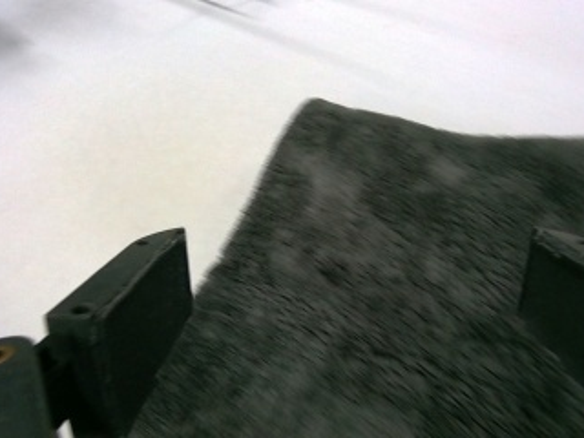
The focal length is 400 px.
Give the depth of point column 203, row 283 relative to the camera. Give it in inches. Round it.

Close to 6 in.

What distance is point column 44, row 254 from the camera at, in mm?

About 207 mm from the camera.

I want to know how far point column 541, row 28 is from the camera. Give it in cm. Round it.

Its depth is about 23 cm.

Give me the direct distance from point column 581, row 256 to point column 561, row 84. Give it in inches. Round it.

~7 in

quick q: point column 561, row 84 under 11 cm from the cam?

no

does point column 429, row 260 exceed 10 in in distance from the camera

no

